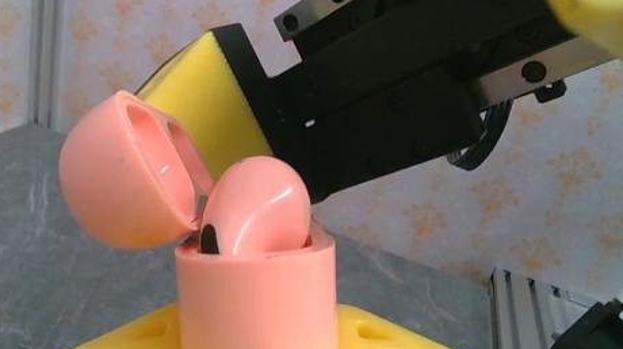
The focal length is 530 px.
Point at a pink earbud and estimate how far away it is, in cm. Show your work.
Location: (258, 207)
Edges: (206, 206), (310, 206)
Size in pixels = 310 - 206 = 104 px
Physical size ≈ 1.4 cm
Depth = focal length * physical size / size in pixels = 530 * 1.4 / 104 = 7.1 cm
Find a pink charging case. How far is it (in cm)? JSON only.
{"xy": [258, 314], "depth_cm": 6.0}
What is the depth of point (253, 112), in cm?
15.9
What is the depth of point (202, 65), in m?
0.149
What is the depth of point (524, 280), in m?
0.678
